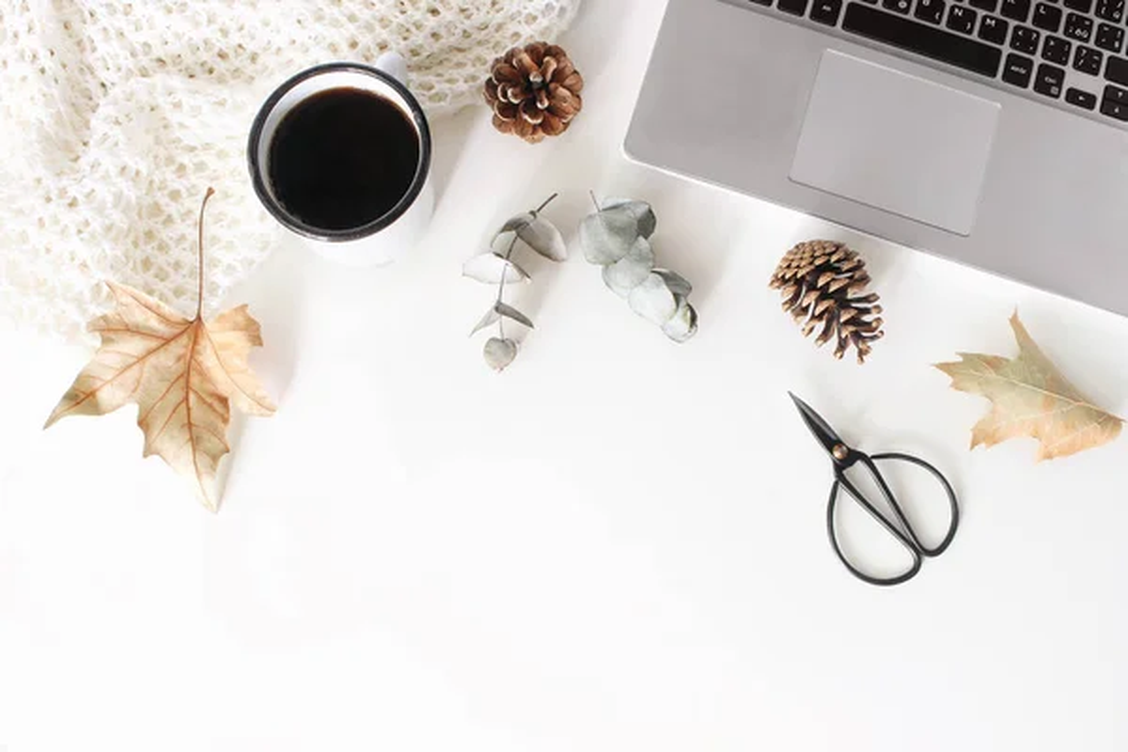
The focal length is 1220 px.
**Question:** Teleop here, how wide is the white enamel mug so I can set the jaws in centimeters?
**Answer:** 9cm

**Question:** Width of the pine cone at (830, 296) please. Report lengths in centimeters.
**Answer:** 5cm

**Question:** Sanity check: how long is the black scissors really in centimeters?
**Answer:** 12cm

